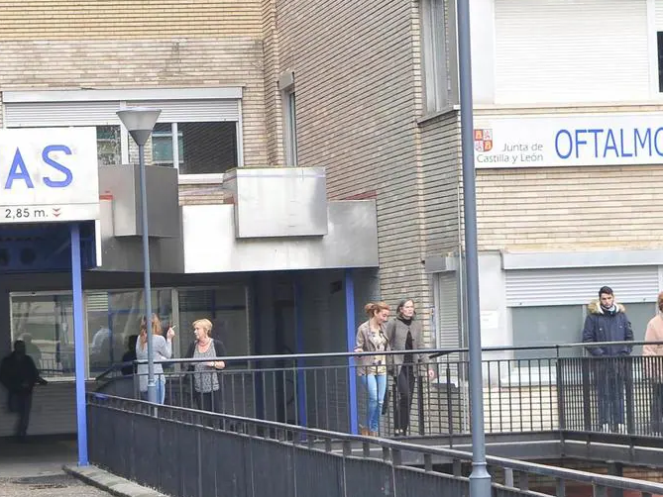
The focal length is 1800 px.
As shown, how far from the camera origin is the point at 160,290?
32.7 meters

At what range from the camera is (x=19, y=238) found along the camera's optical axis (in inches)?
1044

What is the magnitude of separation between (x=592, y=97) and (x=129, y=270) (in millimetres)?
7261

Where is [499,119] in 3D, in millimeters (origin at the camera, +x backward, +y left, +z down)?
(-21970, -2048, -1573)

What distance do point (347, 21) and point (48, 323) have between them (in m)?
9.39

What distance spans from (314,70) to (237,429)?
45.7 feet

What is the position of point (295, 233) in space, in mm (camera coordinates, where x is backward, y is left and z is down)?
(-25972, 516, -222)

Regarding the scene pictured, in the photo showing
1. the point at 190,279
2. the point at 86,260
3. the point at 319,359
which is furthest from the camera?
the point at 190,279

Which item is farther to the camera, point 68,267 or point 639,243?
point 68,267

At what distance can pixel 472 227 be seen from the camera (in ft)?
31.7

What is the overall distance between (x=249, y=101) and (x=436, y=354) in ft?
42.6

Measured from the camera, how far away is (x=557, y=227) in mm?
22151

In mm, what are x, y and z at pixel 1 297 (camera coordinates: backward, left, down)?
(-32328, 5973, 887)

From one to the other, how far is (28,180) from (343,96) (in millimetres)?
6084

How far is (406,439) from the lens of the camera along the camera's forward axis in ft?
62.9

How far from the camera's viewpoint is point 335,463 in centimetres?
1226

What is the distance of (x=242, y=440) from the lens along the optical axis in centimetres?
1485

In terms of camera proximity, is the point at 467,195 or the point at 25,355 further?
the point at 25,355

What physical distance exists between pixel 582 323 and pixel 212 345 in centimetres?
462

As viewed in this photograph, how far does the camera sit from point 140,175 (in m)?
23.6

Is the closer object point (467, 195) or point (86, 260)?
point (467, 195)

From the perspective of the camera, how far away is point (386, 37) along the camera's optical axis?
2450 cm

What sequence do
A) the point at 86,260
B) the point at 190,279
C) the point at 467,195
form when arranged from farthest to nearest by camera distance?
1. the point at 190,279
2. the point at 86,260
3. the point at 467,195
